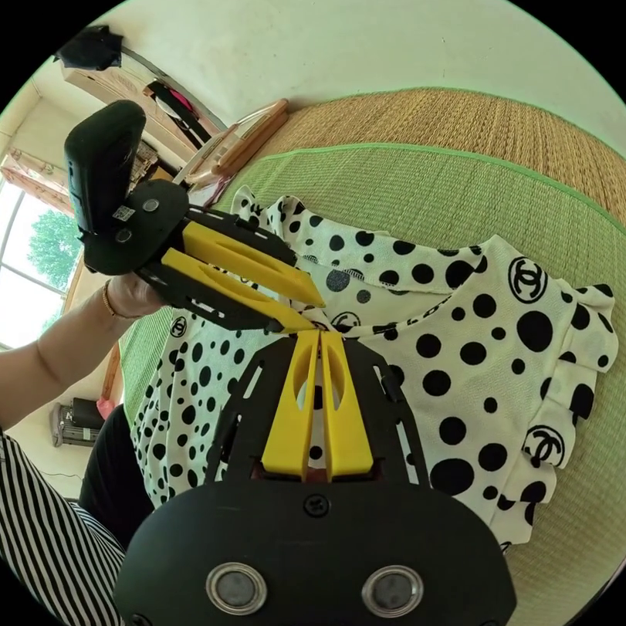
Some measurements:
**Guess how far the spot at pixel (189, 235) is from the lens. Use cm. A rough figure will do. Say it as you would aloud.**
Twelve centimetres.

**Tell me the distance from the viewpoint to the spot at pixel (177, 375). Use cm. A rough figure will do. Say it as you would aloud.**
Twenty-seven centimetres.

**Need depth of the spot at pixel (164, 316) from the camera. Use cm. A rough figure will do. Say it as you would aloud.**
Thirty-eight centimetres.

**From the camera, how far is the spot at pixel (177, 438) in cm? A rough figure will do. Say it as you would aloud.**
Twenty-two centimetres.

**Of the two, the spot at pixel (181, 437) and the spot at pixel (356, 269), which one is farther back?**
The spot at pixel (181, 437).

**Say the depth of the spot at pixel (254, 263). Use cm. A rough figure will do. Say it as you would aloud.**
Fourteen centimetres.

